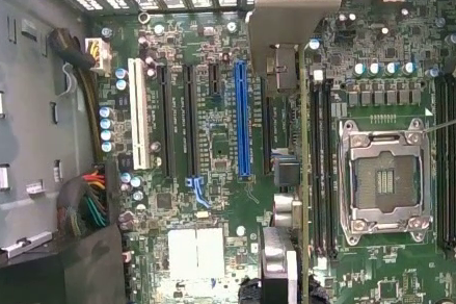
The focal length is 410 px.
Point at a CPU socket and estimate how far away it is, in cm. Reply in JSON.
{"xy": [383, 163], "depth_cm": 33.7}
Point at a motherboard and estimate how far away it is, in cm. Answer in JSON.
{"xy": [196, 137], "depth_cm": 33.2}
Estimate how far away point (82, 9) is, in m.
0.31
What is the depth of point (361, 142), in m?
0.33
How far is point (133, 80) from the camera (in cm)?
31.7
